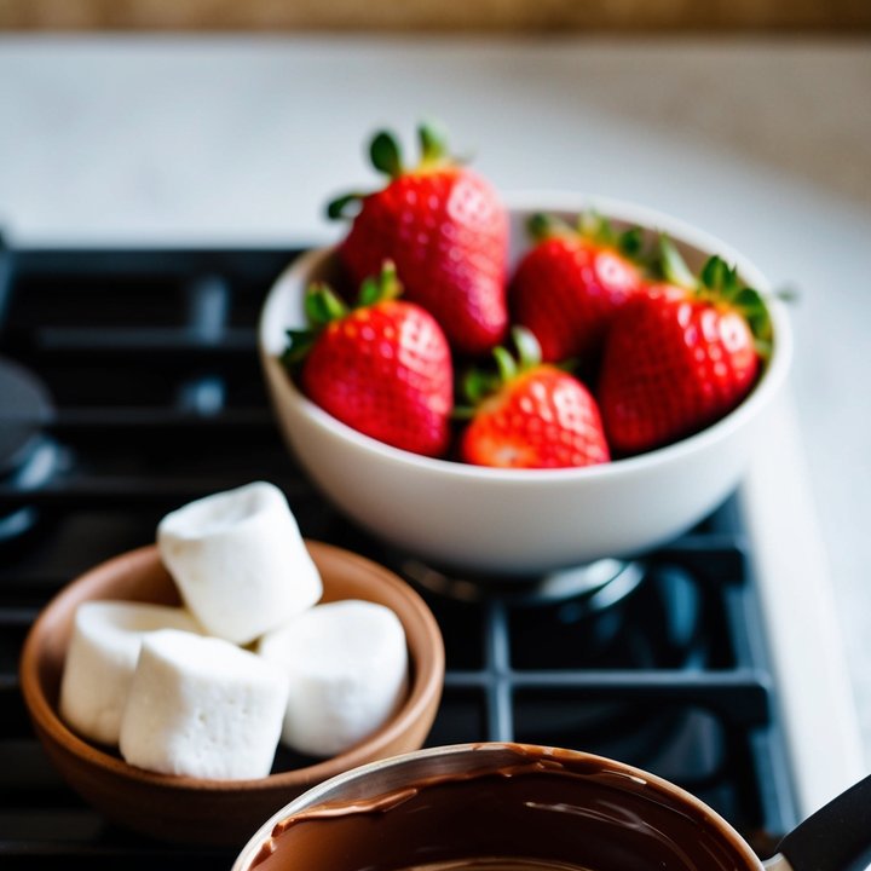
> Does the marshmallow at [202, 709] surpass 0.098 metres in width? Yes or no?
no
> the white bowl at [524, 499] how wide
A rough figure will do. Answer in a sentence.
It's about 0.14 metres across.
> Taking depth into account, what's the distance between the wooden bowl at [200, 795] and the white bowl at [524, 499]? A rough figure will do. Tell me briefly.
About 0.15 metres, straight-line.
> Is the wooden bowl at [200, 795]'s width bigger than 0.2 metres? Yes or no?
no
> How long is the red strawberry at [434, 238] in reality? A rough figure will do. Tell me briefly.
Around 0.08 metres, longest side.
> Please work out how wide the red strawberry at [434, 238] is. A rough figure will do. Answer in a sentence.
I'd put it at 0.05 metres.
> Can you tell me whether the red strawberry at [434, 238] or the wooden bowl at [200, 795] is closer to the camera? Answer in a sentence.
The wooden bowl is nearer the lens.
